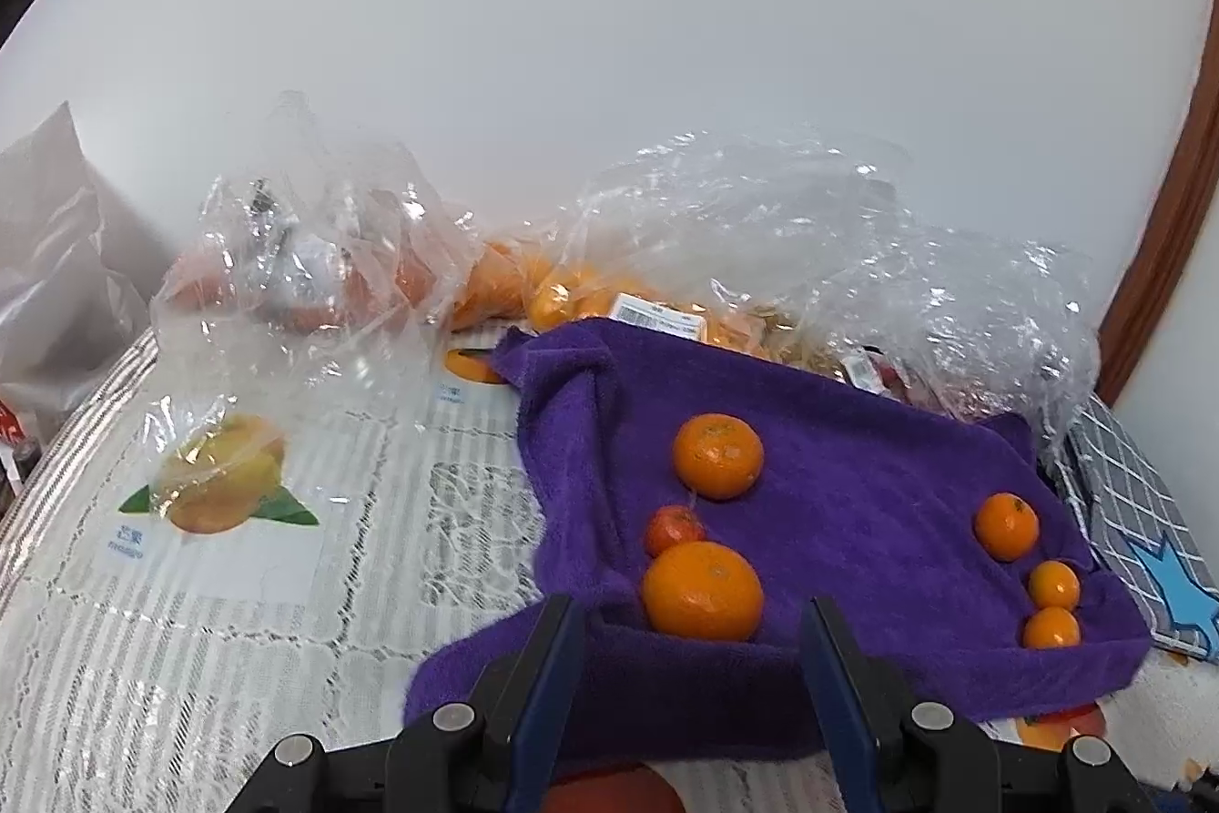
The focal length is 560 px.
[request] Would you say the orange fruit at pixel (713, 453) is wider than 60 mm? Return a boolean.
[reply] false
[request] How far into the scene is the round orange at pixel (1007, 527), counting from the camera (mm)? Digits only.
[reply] 296
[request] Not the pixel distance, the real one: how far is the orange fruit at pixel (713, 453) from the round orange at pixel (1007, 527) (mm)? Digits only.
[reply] 191
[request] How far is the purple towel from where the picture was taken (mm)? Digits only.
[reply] 319
